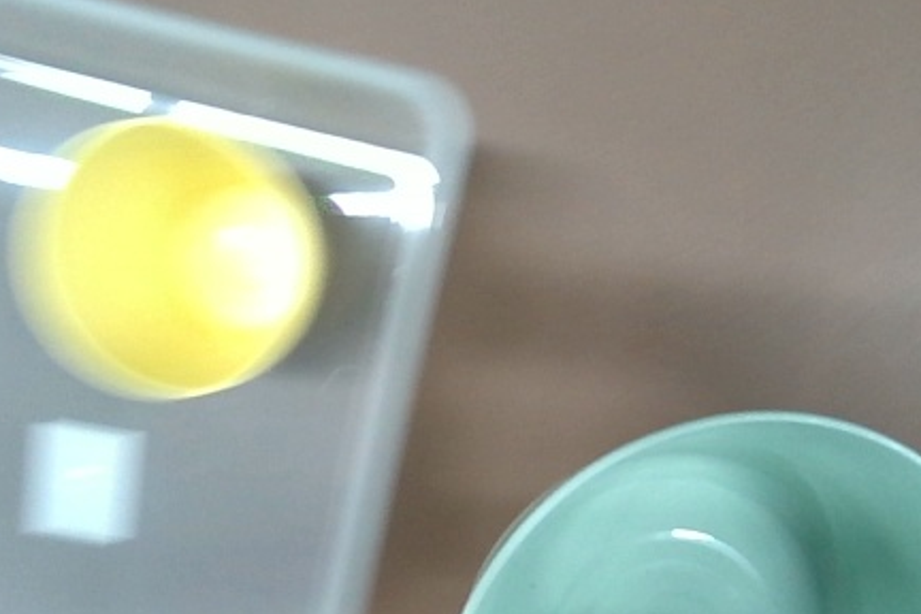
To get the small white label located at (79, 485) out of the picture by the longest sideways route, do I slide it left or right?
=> right
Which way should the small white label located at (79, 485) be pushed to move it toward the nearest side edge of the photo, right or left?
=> left
